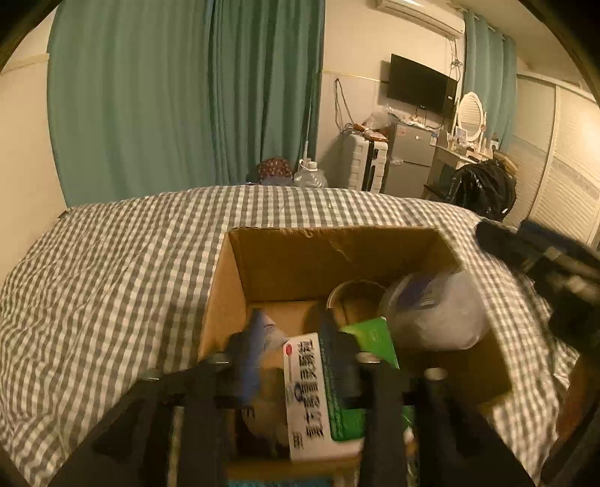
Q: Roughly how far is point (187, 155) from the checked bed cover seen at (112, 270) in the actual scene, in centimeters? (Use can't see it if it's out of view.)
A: 136.2 centimetres
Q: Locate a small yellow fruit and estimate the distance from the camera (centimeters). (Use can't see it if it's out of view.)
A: can't see it
